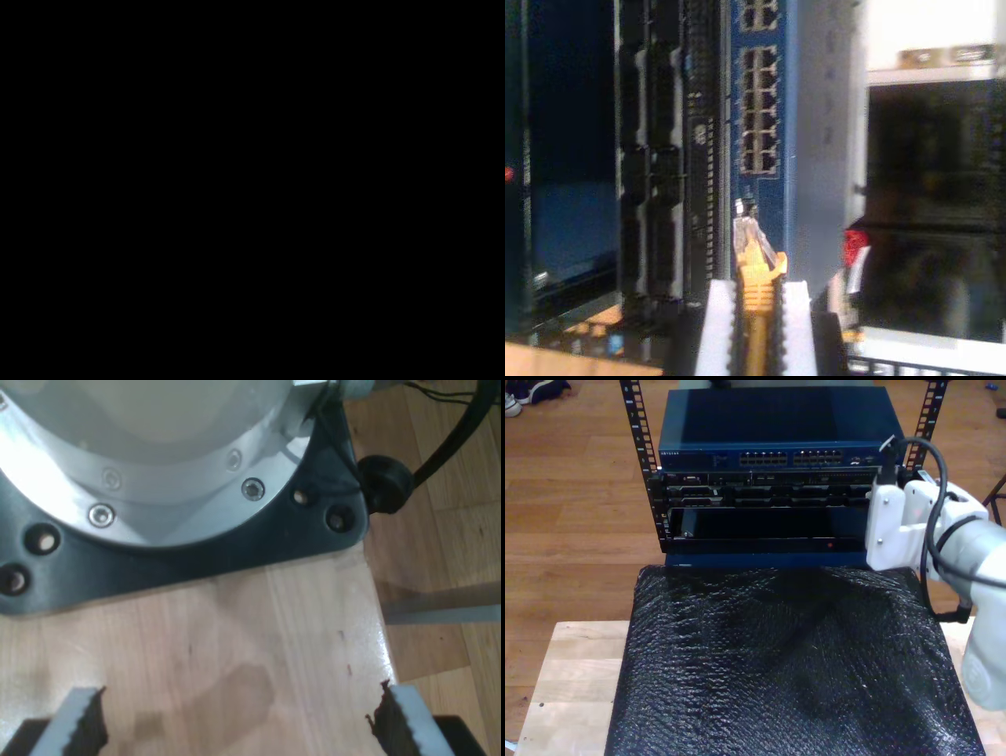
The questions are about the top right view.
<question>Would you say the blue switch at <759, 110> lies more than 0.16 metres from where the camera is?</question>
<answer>yes</answer>
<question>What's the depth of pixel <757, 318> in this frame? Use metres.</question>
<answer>0.123 metres</answer>
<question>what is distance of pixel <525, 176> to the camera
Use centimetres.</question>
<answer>45.3 centimetres</answer>
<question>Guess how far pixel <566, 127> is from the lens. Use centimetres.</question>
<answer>49.2 centimetres</answer>
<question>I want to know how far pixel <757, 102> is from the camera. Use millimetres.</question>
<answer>364 millimetres</answer>
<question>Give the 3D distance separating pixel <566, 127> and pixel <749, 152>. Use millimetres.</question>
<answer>218 millimetres</answer>
